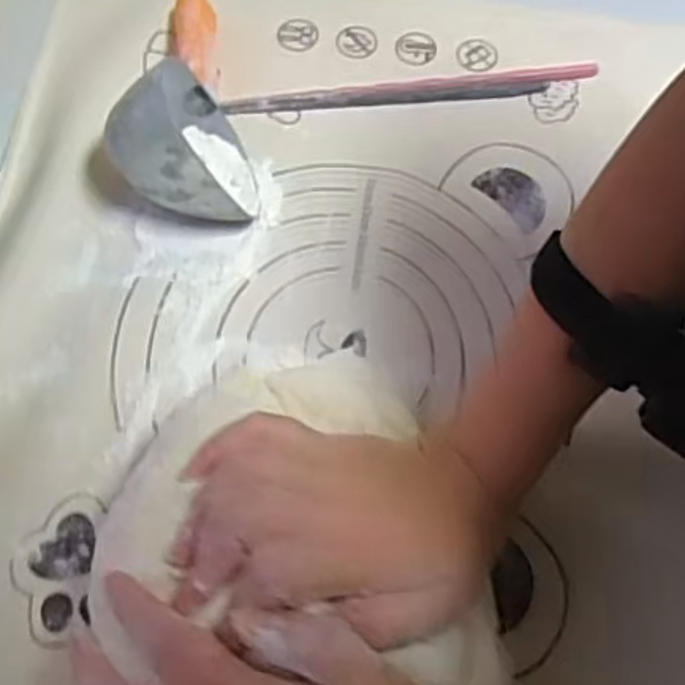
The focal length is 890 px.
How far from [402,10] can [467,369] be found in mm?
253

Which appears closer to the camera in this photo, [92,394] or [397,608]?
[397,608]

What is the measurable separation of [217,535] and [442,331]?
19.5 centimetres

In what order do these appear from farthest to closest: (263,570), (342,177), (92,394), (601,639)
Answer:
(342,177) > (92,394) > (601,639) > (263,570)

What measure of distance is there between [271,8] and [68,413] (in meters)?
0.292

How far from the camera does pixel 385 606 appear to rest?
0.336 meters

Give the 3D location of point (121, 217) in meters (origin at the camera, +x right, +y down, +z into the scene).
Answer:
(-0.124, -0.070, 0.502)

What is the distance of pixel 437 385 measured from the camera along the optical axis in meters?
0.463

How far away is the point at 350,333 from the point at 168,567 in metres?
0.170

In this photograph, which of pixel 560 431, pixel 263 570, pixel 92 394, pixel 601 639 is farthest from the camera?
pixel 92 394

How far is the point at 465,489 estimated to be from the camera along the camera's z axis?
36.8 centimetres

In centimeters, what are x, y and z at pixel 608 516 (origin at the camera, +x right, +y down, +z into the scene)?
(12.7, 8.3, 41.9)

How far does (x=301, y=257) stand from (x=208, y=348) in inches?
2.90

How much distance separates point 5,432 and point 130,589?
141 mm

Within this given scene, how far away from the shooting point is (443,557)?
13.59 inches

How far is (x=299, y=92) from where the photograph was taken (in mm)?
538

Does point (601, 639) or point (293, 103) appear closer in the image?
point (601, 639)

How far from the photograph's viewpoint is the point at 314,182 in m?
0.513

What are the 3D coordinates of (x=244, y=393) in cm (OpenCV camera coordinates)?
(-4.5, 2.3, 40.7)

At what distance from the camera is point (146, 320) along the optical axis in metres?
0.472

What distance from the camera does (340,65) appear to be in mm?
551

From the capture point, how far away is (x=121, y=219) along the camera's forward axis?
50.2cm

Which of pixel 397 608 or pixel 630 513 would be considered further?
pixel 630 513
